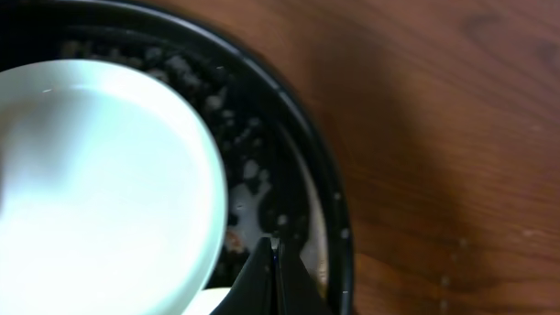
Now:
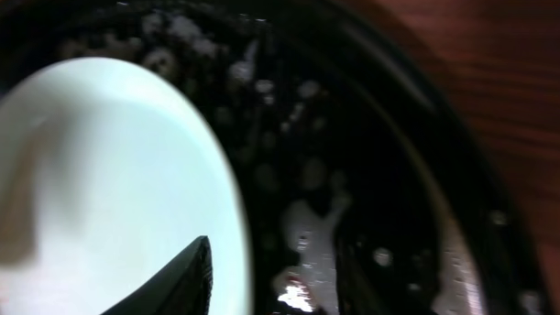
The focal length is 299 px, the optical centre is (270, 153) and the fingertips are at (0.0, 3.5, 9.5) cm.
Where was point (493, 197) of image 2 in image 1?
[337, 185]
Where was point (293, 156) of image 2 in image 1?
[239, 156]
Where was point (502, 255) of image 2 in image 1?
[337, 218]
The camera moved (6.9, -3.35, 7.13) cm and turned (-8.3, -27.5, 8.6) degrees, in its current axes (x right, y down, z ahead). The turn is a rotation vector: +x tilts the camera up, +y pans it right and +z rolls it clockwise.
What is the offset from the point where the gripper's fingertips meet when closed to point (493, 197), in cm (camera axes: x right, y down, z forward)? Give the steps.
In image 1: (337, 185)
Lens distortion: small
Corrected for the turn = (337, 185) rotated by (8.3, 27.5, -8.6) degrees = (523, 117)
Shift in y = 117 - 197 = -80 px
Pixels from centre = 117 - 153 = -36 px
Depth = (focal length * move down - pixels from centre * move ahead) / shift = (299 * (-3.35) - (-36) * 7.13) / (-80) = (-1001.65 - (-256.68)) / (-80) = -744.97 / (-80) = 9.3 cm
Right of the camera = (x - centre x) * depth / focal length = (493 - 270) * 9.3 / 299 = 6.9 cm
Down from the camera = (y - centre y) * depth / focal length = (197 - 153) * 9.3 / 299 = 1.4 cm
From the fingertips = (right, down, depth) - fingertips = (6.9, 1.4, 9.3) - (0.0, 3.5, 9.5) = (6.9, -2.1, -0.2) cm
Between the fingers? no
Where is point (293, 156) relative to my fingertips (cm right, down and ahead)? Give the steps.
In image 1: (239, 156)
Lens distortion: small
Corrected for the turn = (239, 156) rotated by (8.3, 27.5, -8.6) degrees = (386, 104)
Shift in x = 386 - 293 = 93 px
Pixels from centre = 386 - 270 = 116 px
Depth = (focal length * move right - pixels from centre * move ahead) / shift = (299 * 6.9 - 116 * 7.13) / 93 = (2063.1 - 827.08) / 93 = 1236.02 / 93 = 13.3 cm
Right of the camera = (x - centre x) * depth / focal length = (293 - 270) * 13.3 / 299 = 1.0 cm
Down from the camera = (y - centre y) * depth / focal length = (156 - 153) * 13.3 / 299 = 0.1 cm
From the fingertips = (right, down, depth) - fingertips = (1.0, 0.1, 13.3) - (0.0, 3.5, 9.5) = (1.0, -3.4, 3.8) cm
Between the fingers? no
